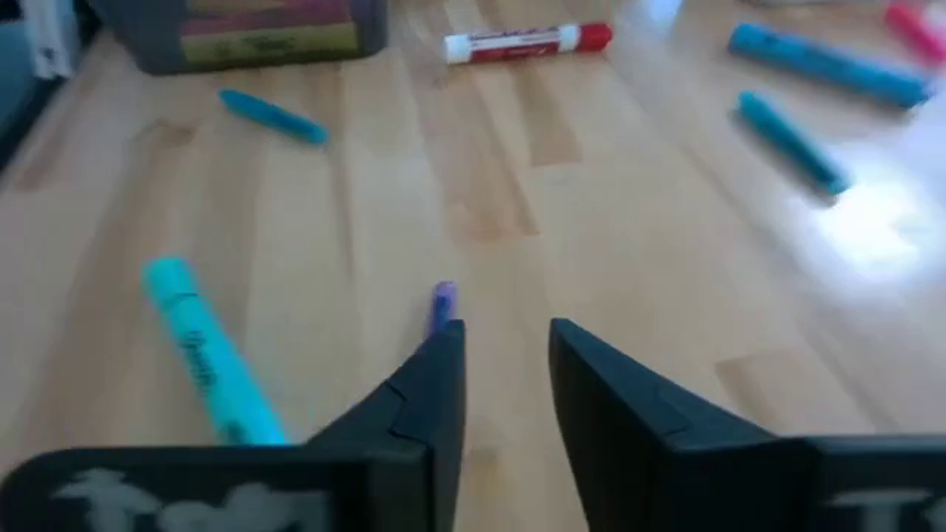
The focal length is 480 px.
does the tool need to go right to center on the purple marker seen at (445, 302)
(Y/N)
Answer:
N
How far should the end effector advance along its axis to be level with the purple marker seen at (445, 302)?
Answer:
Roughly 8.9cm ahead of the tips.
